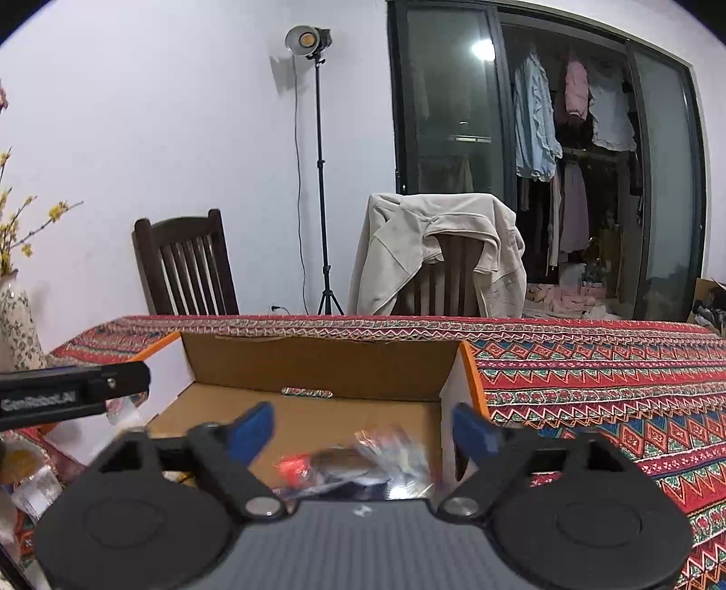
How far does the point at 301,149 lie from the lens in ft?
5.14

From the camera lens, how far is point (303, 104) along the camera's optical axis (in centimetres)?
148.8

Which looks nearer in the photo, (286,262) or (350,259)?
(286,262)

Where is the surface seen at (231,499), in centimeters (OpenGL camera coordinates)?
(-2.6, -3.4, -5.7)

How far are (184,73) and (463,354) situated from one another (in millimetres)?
1216

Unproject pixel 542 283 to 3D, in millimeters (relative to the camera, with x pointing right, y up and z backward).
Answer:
(1799, 440, -3051)

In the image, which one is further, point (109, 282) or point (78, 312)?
point (109, 282)

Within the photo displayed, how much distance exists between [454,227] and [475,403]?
912mm

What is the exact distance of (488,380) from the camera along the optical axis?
0.38 metres

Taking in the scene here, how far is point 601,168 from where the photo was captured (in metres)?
2.60

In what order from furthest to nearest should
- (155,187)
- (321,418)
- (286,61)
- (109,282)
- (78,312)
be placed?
(286,61) > (155,187) > (109,282) > (78,312) > (321,418)

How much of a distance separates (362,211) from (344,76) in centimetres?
80.6

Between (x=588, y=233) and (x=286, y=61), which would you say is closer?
(x=286, y=61)

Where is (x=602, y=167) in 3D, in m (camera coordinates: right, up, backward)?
(2.520, 1.687, -2.600)

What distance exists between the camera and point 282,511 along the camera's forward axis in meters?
0.06

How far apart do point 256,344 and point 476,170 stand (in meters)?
1.88

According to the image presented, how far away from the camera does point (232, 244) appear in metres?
1.20

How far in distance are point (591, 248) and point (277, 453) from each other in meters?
3.91

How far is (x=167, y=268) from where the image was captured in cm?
81.9

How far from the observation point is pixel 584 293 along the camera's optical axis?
120.98 inches

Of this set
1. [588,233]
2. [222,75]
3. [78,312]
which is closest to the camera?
[78,312]

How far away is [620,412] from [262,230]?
144.4 centimetres

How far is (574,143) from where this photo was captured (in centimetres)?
223.7
